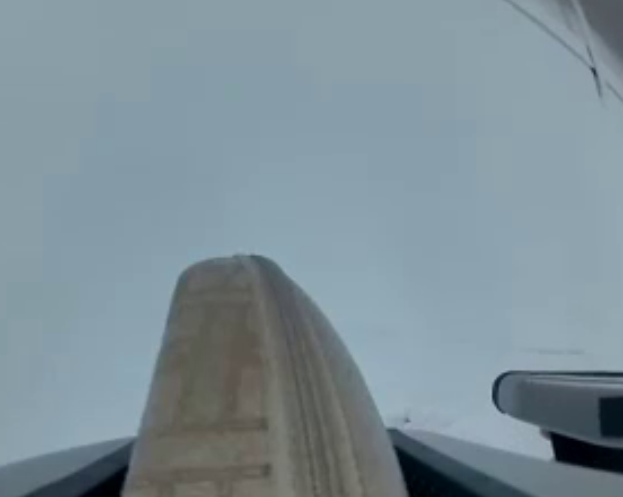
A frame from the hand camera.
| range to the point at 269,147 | 53.7 cm |
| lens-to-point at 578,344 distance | 79.2 cm |
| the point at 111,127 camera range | 44.7 cm |
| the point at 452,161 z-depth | 69.2 cm |
